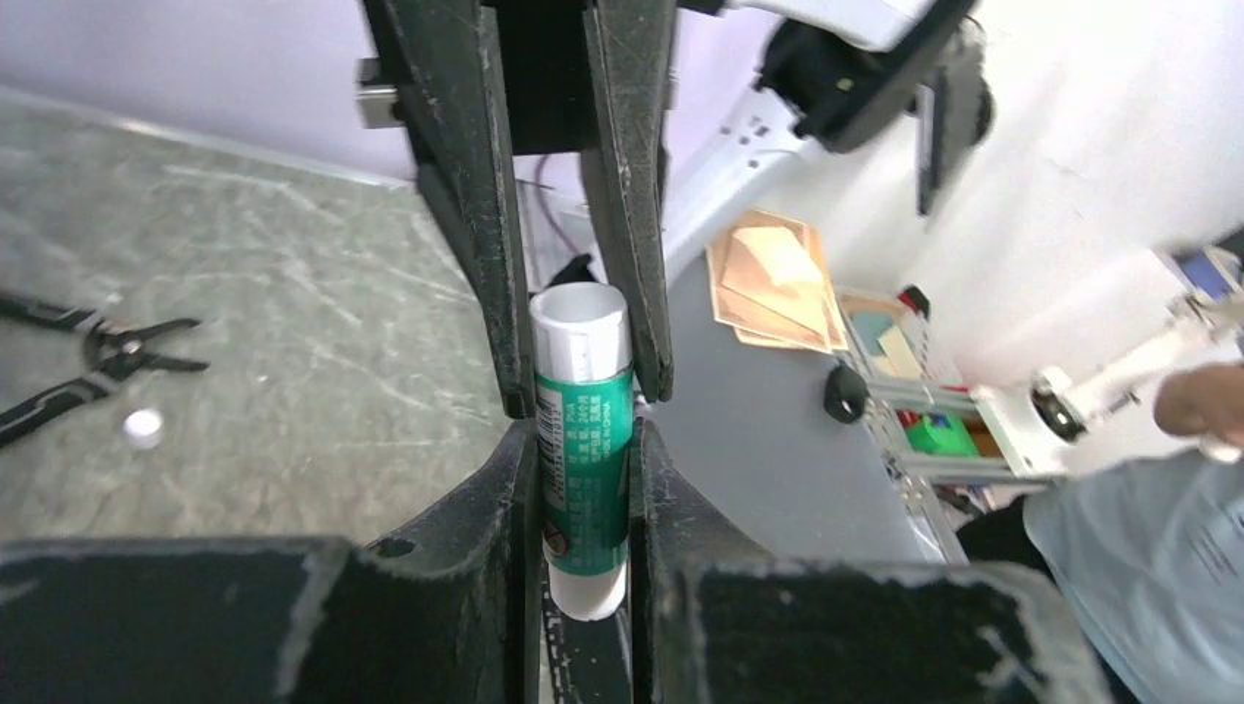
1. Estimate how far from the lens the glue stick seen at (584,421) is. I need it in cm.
11.7 cm
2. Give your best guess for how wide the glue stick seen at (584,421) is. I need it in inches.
0.7 in
